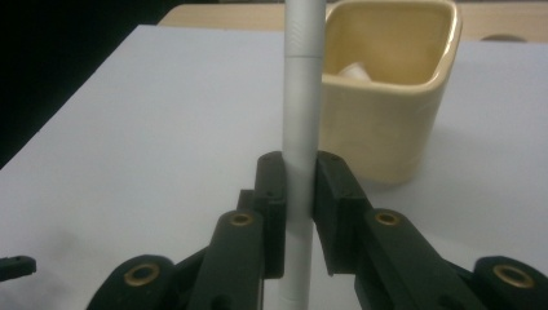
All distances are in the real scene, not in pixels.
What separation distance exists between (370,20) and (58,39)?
0.99 m

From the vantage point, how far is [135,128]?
35.7 cm

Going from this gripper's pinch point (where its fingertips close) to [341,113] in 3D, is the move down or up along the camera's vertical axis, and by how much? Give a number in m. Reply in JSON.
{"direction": "up", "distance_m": 0.032}

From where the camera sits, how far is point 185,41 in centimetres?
43.6

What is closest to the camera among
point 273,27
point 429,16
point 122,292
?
point 122,292

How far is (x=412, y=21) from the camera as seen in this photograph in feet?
0.61

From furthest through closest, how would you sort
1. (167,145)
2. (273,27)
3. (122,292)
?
(273,27) > (167,145) > (122,292)

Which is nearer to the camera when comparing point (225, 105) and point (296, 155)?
point (296, 155)

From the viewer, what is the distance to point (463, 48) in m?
0.29

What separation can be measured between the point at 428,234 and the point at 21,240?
0.40 m

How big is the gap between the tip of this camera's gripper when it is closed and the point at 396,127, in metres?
0.08

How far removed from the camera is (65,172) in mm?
347

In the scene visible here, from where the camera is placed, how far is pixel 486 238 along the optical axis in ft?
0.64

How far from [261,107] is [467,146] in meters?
0.20

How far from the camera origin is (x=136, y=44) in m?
0.47

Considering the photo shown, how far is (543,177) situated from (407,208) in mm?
98

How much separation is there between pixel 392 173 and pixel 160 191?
0.22 metres

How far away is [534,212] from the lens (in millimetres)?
196

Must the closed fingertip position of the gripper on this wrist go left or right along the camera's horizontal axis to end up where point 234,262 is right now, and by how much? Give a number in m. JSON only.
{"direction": "left", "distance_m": 0.017}

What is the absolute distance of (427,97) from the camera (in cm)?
14.1

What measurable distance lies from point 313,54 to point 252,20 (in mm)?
423

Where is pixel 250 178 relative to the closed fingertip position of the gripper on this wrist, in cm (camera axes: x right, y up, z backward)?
(-3.2, -1.6, -15.9)

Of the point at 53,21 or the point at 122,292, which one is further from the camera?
the point at 53,21

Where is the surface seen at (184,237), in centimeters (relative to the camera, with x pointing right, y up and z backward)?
(-8.2, -7.5, -25.6)

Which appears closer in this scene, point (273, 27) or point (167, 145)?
point (167, 145)

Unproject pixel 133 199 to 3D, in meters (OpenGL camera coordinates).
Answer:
(-0.148, -0.047, -0.295)

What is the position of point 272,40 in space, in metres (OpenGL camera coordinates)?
(-0.002, 0.156, -0.383)
